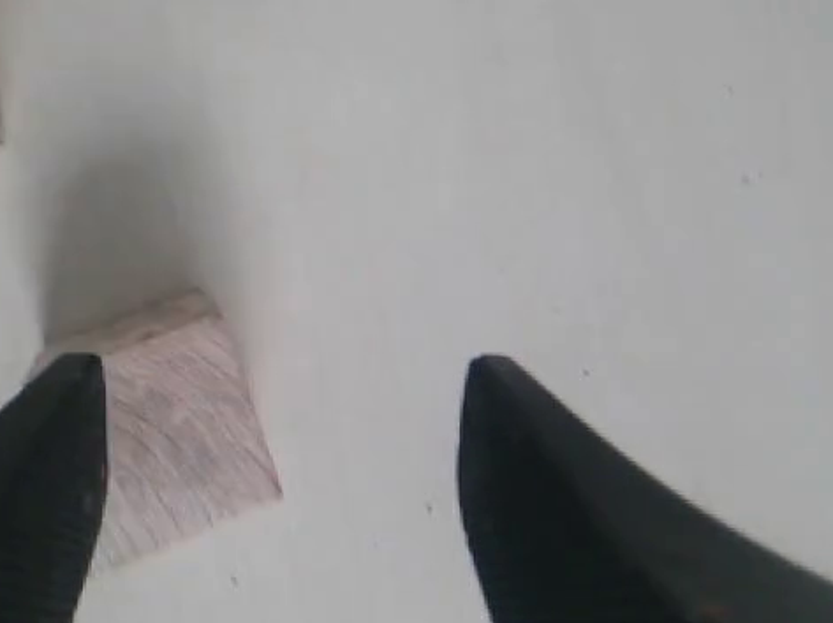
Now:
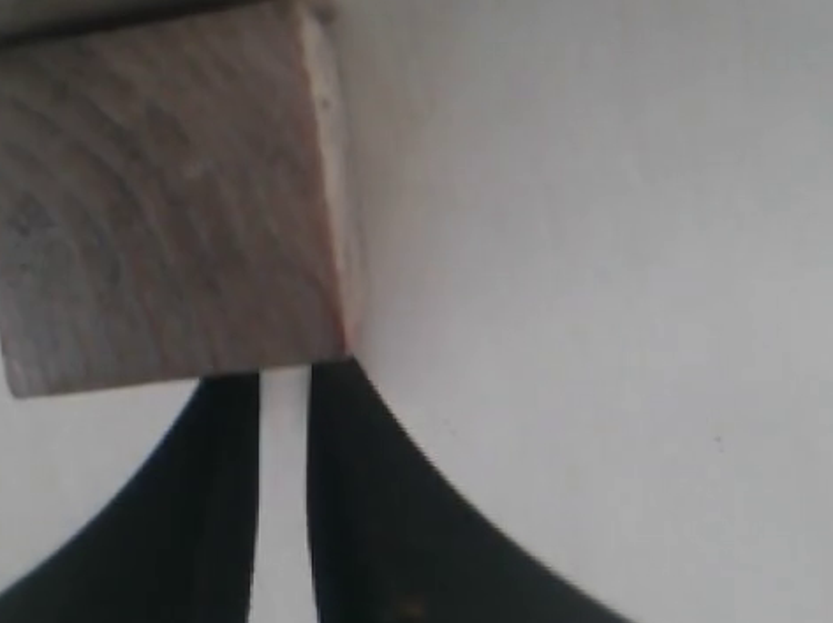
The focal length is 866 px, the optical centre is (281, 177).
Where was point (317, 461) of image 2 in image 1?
on the gripper
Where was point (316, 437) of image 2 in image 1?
on the gripper
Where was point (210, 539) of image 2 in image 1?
on the gripper
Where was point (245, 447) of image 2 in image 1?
on the gripper
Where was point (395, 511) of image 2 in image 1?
on the gripper
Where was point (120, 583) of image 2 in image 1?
on the gripper
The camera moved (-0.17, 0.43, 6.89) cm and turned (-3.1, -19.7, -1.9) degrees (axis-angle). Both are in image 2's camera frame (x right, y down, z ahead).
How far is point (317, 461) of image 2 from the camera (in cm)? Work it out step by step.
Same point in image 1: it moves with the camera, so can't triangulate
Estimated depth ≈ 10.3 cm
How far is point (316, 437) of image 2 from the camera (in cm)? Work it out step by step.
Same point in image 1: it moves with the camera, so can't triangulate
Estimated depth ≈ 10.4 cm
